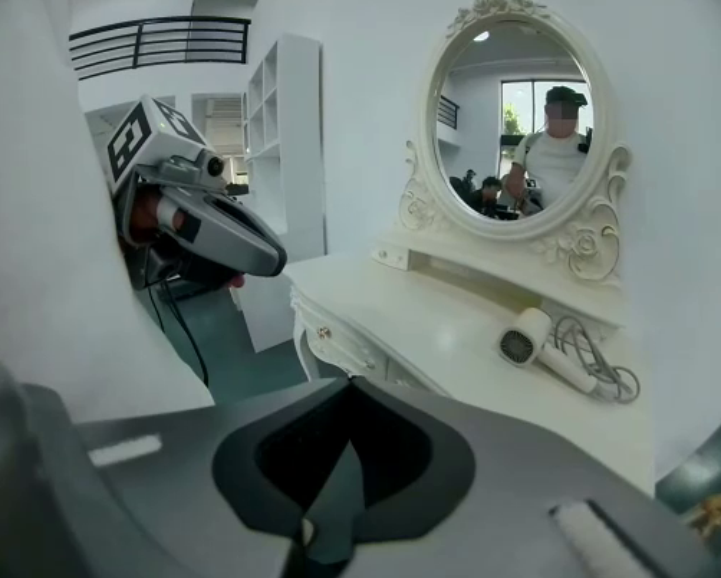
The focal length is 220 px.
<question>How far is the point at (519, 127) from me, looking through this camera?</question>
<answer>About 41.8 centimetres</answer>
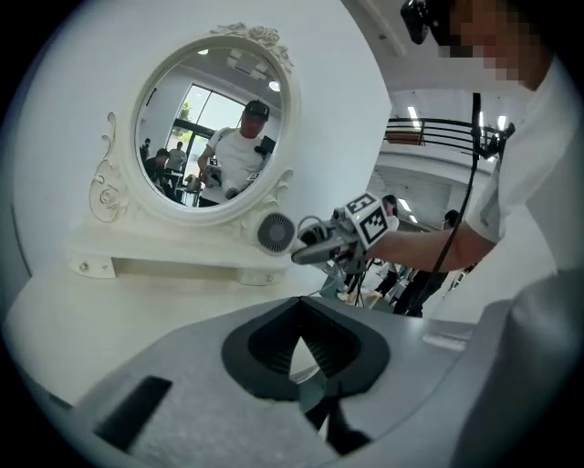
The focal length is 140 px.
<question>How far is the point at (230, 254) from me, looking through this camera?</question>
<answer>About 42.5 centimetres</answer>
